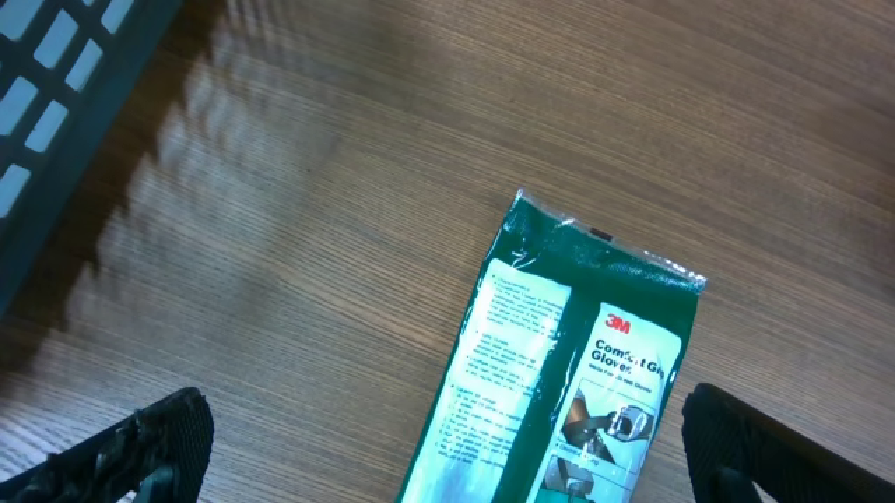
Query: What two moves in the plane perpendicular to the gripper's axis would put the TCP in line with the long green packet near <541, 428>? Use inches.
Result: right 2.1 inches; down 5.2 inches
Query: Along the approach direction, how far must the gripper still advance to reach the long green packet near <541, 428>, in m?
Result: 0.118 metres
